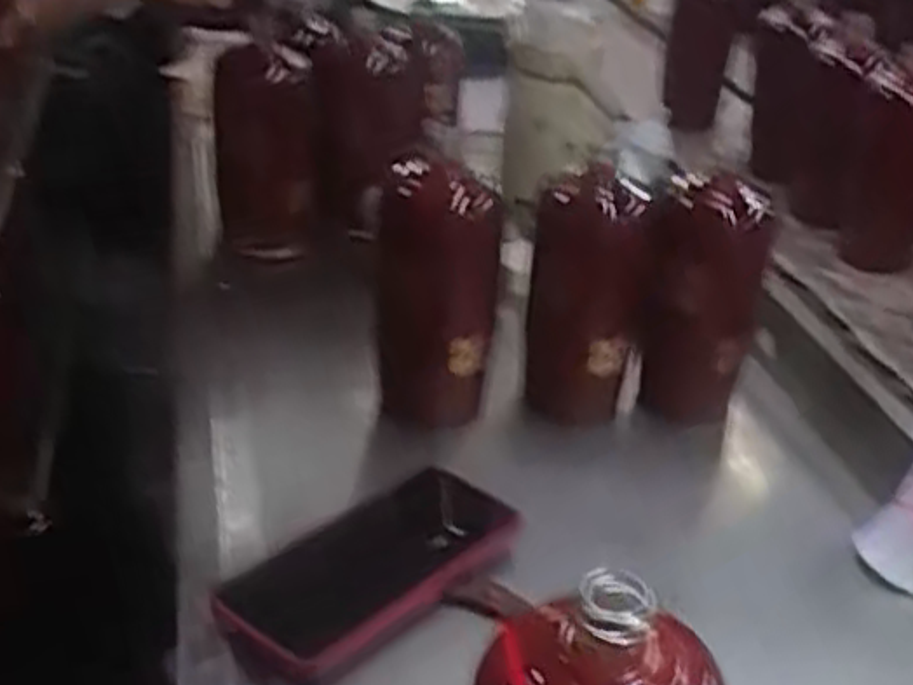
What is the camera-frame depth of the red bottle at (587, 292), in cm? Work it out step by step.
Edge pixels: (599, 161), (572, 424)
True span across the line of sight ≈ 18.6 cm
Apparent span = √((599 - 572)² + (424 - 161)²) = 264 px
Focal length ≈ 1110 px
Distance from the camera = focal length · true span / apparent span = 1110 · 18.6 / 264 = 78.2 cm
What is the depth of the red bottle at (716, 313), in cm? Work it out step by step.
Edge pixels: (729, 172), (671, 424)
True span across the line of sight ≈ 18.7 cm
Apparent span = √((729 - 671)² + (424 - 172)²) = 259 px
Distance from the camera = focal length · true span / apparent span = 1110 · 18.7 / 259 = 80.1 cm
